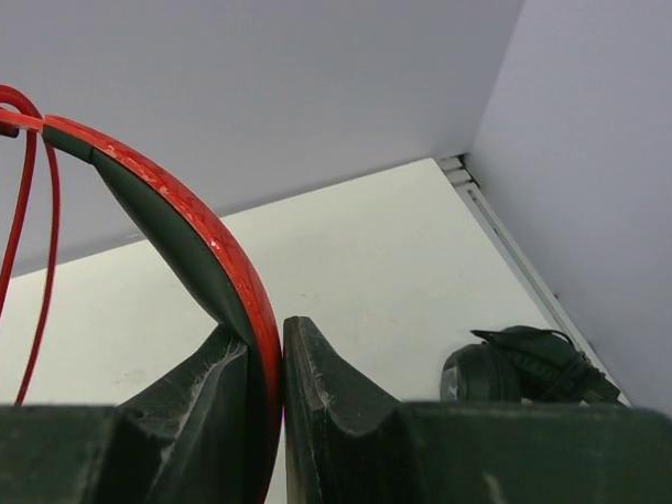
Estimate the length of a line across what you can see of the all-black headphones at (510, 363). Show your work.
True size ~ 14.4 cm
Endpoints: (445, 362), (593, 365)
Size in pixels = sqrt((593 - 445)**2 + (365 - 362)**2) = 148 px
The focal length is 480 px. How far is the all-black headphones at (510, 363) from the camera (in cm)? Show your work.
Depth = focal length * true size / size in pixels = 480 * 14.4 / 148 = 46.7 cm
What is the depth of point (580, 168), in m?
0.56
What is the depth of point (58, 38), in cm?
45.0
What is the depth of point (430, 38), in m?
0.57
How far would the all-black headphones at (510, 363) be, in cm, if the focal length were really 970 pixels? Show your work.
Depth = focal length * true size / size in pixels = 970 * 14.4 / 148 = 94.4 cm
